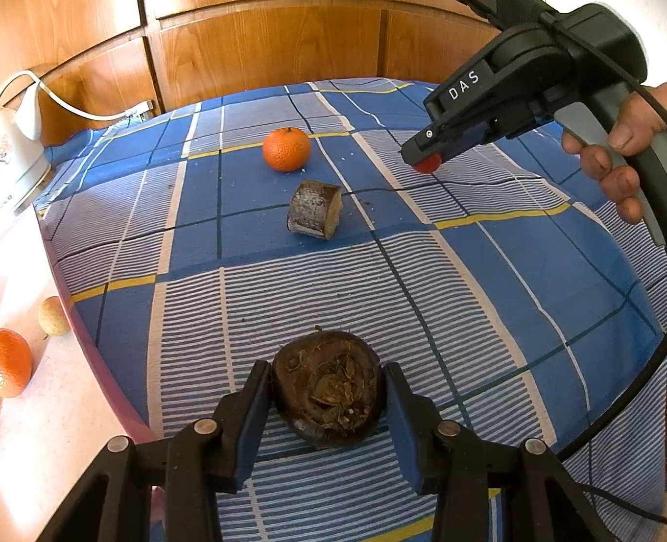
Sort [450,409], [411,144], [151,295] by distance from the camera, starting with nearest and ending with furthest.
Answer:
[450,409]
[151,295]
[411,144]

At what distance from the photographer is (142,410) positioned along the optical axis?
0.10m

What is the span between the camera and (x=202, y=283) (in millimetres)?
156

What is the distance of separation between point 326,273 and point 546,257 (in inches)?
6.25

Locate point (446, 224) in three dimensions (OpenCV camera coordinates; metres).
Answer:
(0.077, -0.032, 0.195)

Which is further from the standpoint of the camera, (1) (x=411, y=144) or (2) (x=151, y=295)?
(1) (x=411, y=144)

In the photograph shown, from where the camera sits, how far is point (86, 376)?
0.11 m

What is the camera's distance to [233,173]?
237 millimetres

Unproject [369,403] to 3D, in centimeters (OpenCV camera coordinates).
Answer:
(1.3, 4.6, 9.7)

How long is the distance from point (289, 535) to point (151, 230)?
205mm

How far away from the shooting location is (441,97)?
128 millimetres

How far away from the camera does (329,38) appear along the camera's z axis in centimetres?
39.7

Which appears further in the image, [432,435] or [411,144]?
[411,144]

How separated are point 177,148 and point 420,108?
0.32 meters

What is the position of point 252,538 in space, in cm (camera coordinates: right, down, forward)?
(-3.0, 9.9, 7.6)

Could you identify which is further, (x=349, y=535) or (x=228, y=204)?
(x=228, y=204)

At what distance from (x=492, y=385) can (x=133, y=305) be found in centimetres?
19.3

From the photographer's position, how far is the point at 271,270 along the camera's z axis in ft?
0.54

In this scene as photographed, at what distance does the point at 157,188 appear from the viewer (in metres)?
0.23

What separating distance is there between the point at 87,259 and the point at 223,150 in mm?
164

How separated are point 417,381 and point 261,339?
0.07m

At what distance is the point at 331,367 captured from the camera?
102 mm

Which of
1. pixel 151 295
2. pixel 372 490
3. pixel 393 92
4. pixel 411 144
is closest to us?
pixel 372 490
